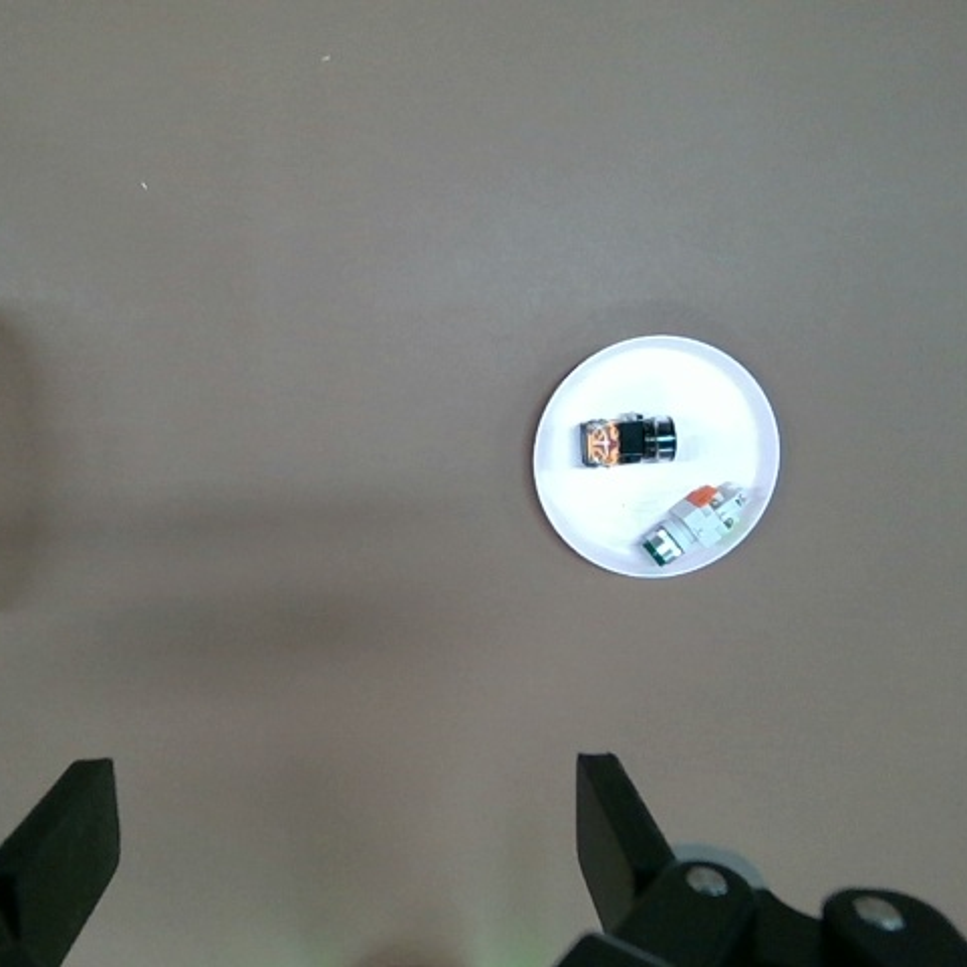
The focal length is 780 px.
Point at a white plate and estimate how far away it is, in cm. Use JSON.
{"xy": [677, 377], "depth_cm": 59.4}
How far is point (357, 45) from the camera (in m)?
0.574
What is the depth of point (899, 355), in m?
0.586
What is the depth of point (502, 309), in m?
0.598
